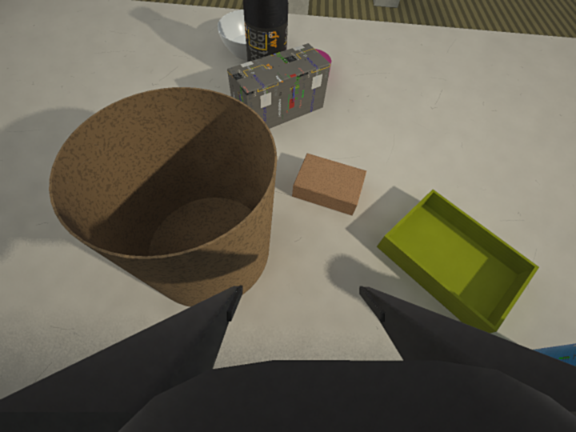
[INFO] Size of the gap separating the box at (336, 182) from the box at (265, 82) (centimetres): 6.9
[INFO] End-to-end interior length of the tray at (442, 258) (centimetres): 10.4
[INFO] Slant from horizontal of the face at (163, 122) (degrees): 87
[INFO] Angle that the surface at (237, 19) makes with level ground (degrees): 71
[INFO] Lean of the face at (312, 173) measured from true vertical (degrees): 90
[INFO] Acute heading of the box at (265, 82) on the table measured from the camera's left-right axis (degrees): 31
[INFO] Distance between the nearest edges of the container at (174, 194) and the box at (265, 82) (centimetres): 8.8
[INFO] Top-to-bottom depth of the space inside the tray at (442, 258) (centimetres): 2.1
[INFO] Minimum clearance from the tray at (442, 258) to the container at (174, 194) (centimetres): 10.2
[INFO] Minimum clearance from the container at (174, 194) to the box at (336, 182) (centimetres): 4.1
